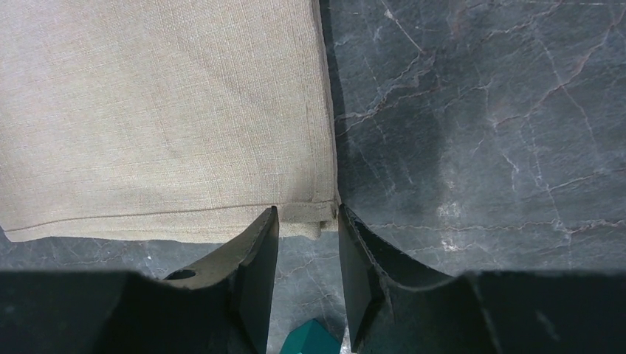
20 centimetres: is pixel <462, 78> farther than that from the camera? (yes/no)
no
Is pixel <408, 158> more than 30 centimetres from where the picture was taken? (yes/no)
no
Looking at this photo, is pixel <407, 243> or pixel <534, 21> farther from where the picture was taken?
pixel <407, 243>
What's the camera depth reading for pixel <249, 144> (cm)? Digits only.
16.2
